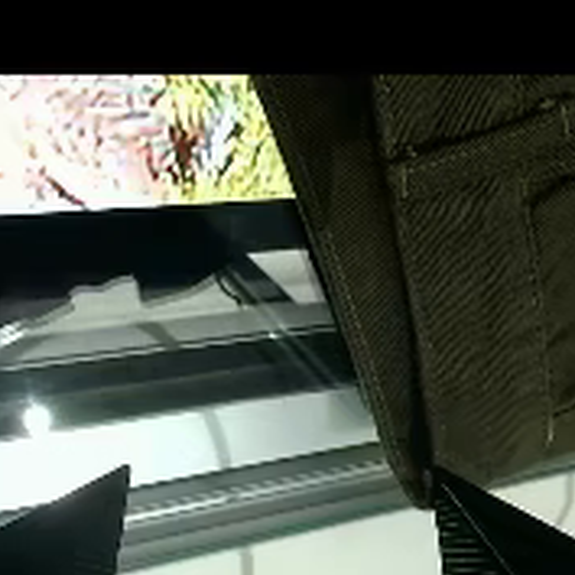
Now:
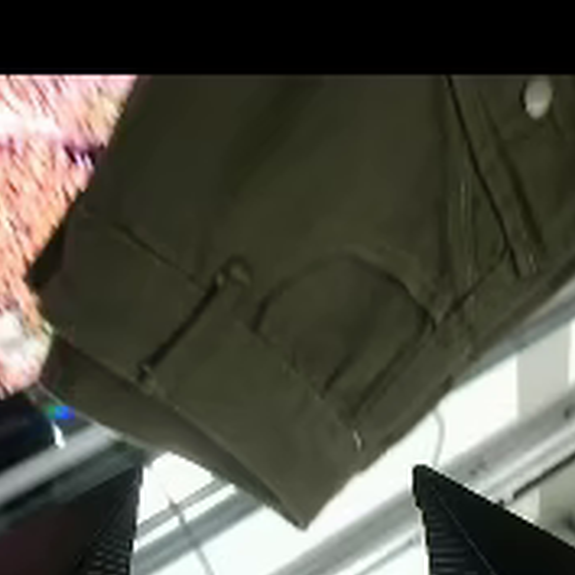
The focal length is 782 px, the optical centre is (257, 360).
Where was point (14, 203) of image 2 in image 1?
out of view
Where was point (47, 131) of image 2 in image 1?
out of view
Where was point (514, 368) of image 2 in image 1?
out of view
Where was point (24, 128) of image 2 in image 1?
out of view
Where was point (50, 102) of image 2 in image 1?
out of view
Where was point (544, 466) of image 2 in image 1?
out of view
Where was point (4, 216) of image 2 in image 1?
out of view
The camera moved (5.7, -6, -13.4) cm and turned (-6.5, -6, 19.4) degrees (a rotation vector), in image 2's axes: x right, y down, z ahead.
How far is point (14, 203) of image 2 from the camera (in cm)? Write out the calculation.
Same point in image 1: out of view, so can't triangulate
Depth by eye: about 30.0 cm
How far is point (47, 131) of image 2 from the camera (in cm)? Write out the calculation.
Same point in image 1: out of view, so can't triangulate
Depth by eye: about 29.5 cm
